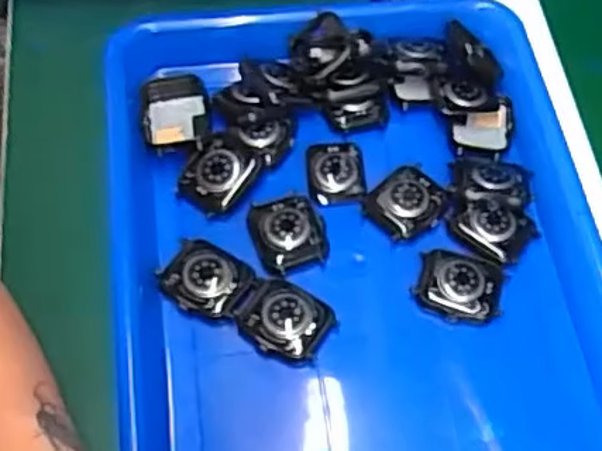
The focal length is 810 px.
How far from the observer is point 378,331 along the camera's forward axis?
414mm

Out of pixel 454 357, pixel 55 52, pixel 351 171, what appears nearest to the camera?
pixel 454 357

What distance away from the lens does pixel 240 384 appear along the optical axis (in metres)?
0.400

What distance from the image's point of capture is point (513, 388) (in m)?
0.393

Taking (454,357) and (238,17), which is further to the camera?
(238,17)

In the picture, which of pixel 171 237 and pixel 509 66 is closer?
pixel 171 237

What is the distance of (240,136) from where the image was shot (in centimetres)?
46.2

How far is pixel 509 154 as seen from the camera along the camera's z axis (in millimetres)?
458

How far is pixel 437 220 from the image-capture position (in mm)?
441

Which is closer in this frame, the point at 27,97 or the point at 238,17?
the point at 238,17

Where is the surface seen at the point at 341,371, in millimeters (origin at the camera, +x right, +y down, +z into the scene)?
(21, 74, 403)

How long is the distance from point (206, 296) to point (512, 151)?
0.192 meters

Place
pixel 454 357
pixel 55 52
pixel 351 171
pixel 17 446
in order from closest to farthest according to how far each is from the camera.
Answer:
pixel 17 446 < pixel 454 357 < pixel 351 171 < pixel 55 52

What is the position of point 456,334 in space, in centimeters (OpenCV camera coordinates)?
(8.1, 5.7, 41.2)

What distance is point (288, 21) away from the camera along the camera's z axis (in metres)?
0.494

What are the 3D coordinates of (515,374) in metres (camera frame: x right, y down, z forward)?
(0.109, 0.075, 0.397)

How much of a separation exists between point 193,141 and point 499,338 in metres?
0.196

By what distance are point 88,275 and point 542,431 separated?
37.7cm

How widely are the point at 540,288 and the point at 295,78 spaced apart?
0.182m

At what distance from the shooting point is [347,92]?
474 mm

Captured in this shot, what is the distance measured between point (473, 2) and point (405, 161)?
11.6 centimetres

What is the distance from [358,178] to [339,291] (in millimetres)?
70

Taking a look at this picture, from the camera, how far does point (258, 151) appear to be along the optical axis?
0.461 metres
